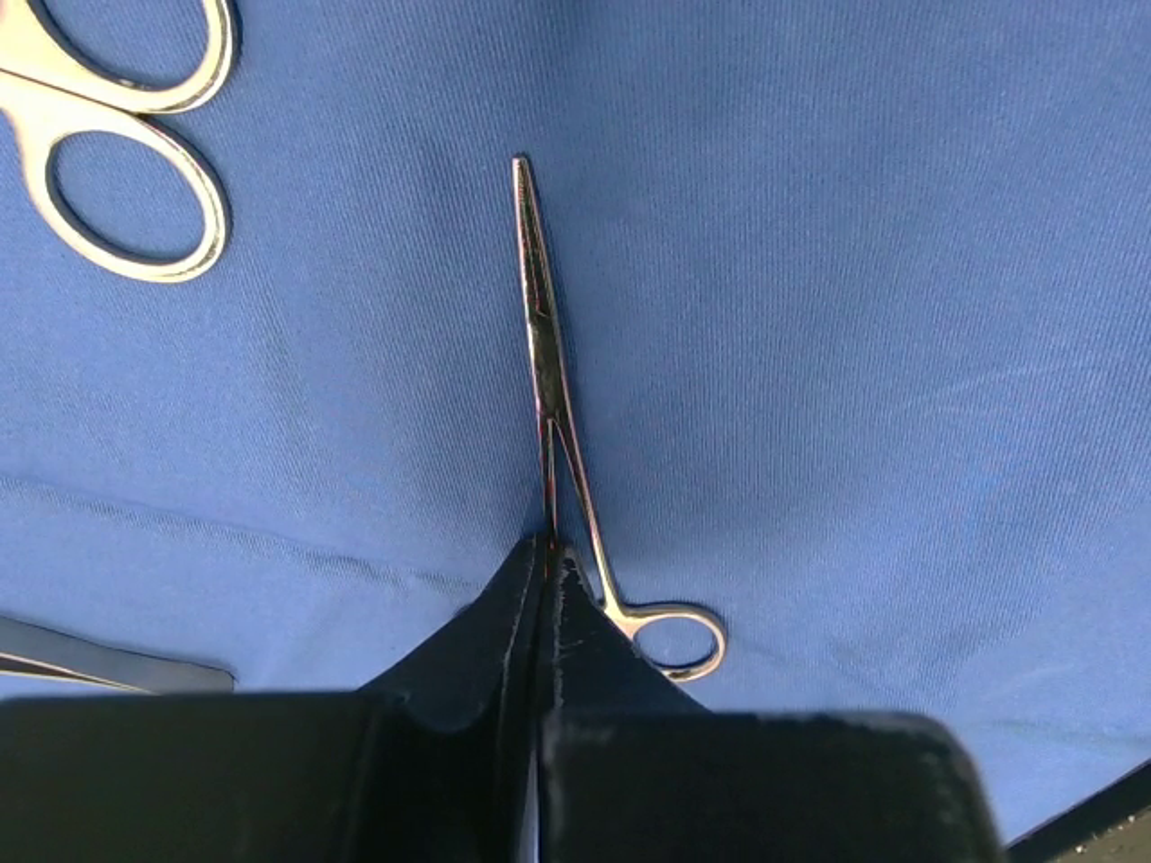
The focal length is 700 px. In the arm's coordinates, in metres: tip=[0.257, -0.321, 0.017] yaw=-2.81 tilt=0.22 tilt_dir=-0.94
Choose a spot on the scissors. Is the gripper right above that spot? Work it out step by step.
Scissors: at (54, 99)
Spot straight below the gripper: (548, 552)
Offset right in the image ~ -0.066 m
Offset up in the image ~ 0.088 m
Image right, in the arm's axes = (cos(yaw), sin(yaw)) = (cos(-2.81), sin(-2.81)) = (-0.946, -0.326)
Image up, in the arm's axes = (-sin(yaw), cos(yaw)) = (0.326, -0.946)
Move = offset right * image right + offset up * image up = -0.066 * (-0.946, -0.326) + 0.088 * (0.326, -0.946) = (0.091, -0.062) m
Goal = tip + move = (0.257, -0.321) + (0.091, -0.062) = (0.348, -0.383) m
Length of the move = sqrt(0.091**2 + (-0.062)**2) = 0.110 m
Lined up (within 0.02 m)? 0.110 >= 0.02, so no
